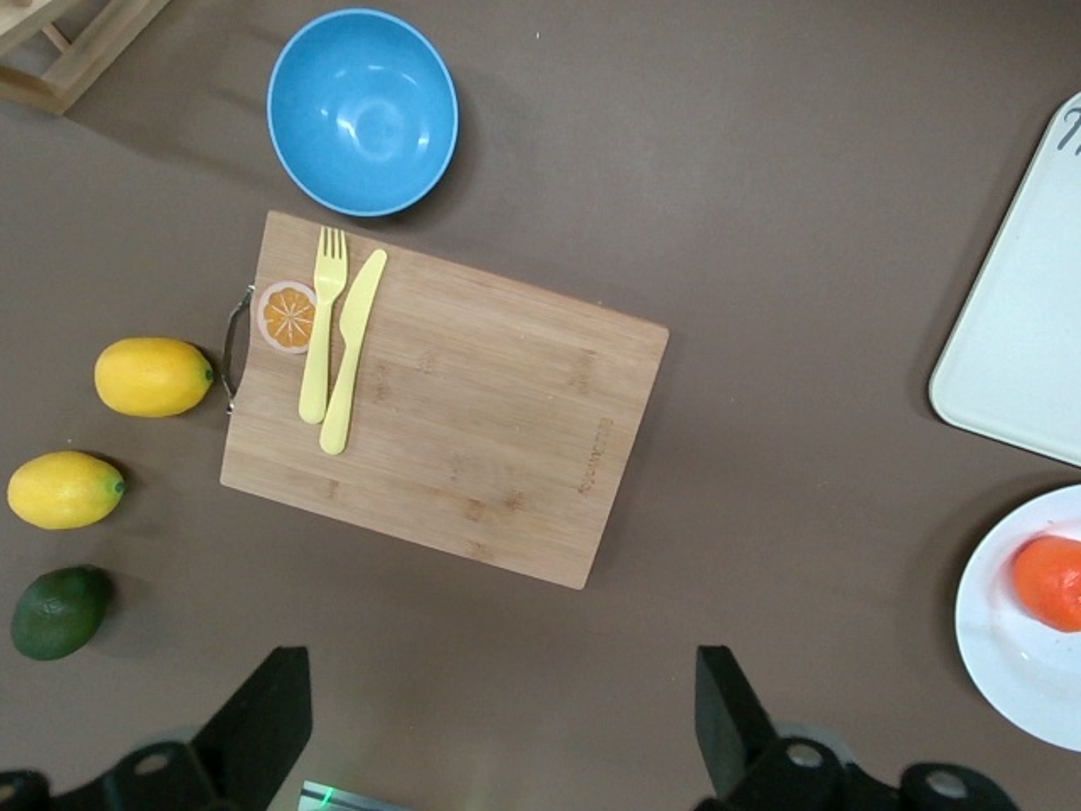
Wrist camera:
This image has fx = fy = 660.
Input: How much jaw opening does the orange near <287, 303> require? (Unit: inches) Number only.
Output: 1.9
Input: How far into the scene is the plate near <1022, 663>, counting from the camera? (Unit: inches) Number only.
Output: 22.8
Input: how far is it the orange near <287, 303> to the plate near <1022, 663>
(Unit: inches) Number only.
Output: 27.9
